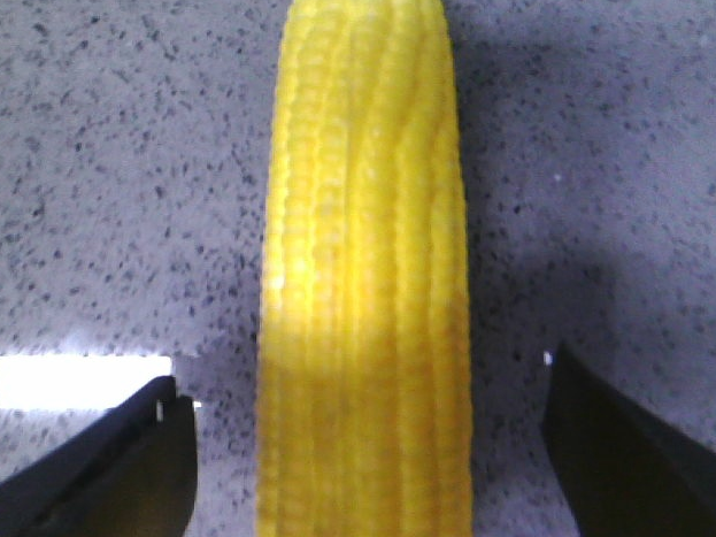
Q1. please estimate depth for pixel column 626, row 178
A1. Roughly 170mm from the viewpoint.

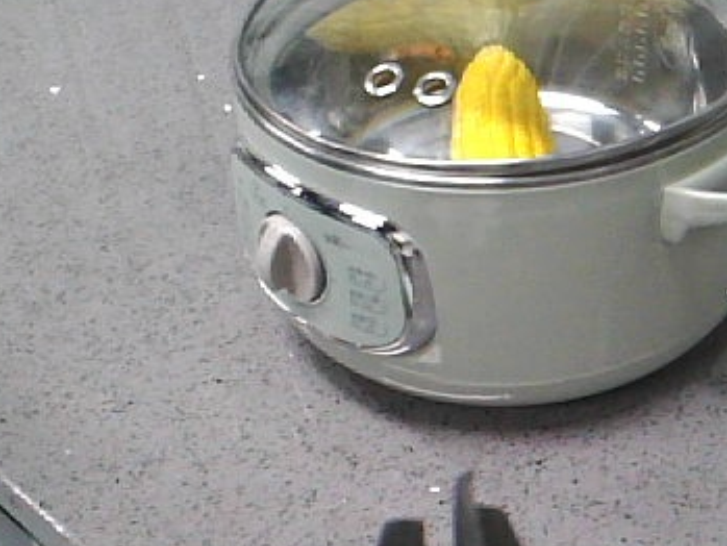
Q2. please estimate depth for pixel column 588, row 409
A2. Roughly 454mm from the viewpoint.

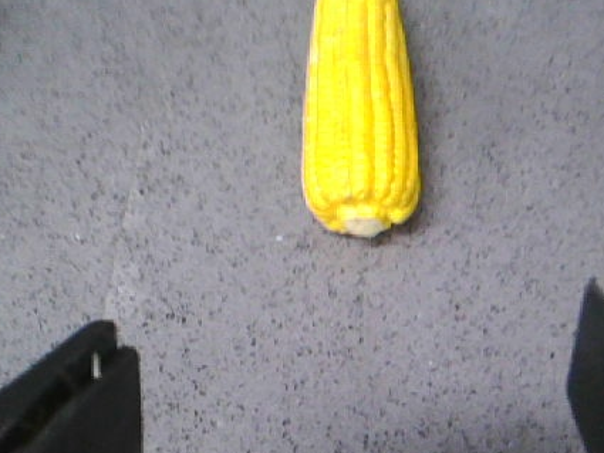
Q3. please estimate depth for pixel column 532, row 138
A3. Roughly 336mm from the viewpoint.

